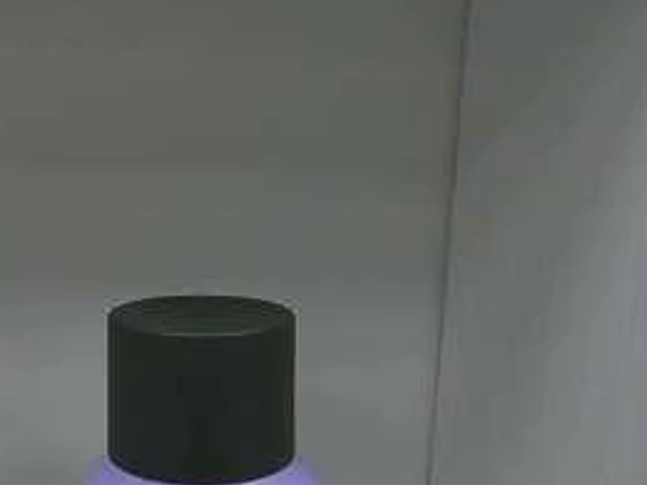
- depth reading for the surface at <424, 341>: 10.8in
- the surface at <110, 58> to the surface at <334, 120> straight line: 2.4in
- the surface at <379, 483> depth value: 10.8in
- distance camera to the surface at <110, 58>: 9.5in
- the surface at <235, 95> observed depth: 9.9in
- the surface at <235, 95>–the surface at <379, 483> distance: 4.4in
